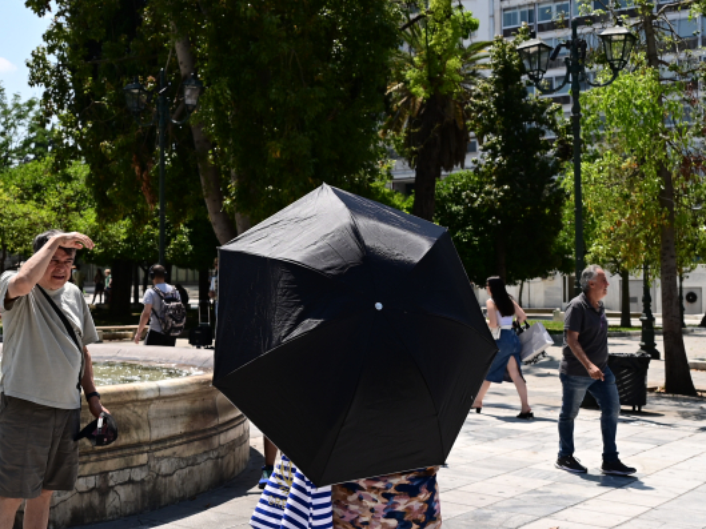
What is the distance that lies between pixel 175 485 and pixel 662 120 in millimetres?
10900

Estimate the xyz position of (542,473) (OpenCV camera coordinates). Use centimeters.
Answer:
(172, 191, 896)

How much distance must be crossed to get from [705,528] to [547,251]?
3081 cm

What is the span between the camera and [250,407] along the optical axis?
112 inches

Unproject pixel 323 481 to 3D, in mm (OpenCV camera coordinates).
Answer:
(-83, 612, 2744)

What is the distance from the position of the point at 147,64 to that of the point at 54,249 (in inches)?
688

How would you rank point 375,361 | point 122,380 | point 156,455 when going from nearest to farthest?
point 375,361 → point 156,455 → point 122,380

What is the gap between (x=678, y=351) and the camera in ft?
53.0

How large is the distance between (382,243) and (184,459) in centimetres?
490

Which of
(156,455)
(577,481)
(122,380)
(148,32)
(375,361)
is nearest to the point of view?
(375,361)

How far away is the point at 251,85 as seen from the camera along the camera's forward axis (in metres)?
18.5

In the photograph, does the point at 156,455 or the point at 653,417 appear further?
the point at 653,417

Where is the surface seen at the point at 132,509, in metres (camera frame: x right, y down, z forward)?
(-1.57, 1.75, 6.90)

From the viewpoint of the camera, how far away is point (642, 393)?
13.3 metres

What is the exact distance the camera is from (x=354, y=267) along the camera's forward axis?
2814mm

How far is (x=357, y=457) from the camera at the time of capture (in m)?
2.79

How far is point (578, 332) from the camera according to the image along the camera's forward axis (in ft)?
29.0

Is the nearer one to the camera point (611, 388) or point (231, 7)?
point (611, 388)

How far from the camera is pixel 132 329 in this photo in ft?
67.7

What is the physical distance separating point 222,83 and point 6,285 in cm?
1405

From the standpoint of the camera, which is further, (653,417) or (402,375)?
(653,417)

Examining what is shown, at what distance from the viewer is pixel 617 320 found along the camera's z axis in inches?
1747

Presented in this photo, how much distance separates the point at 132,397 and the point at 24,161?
142 feet
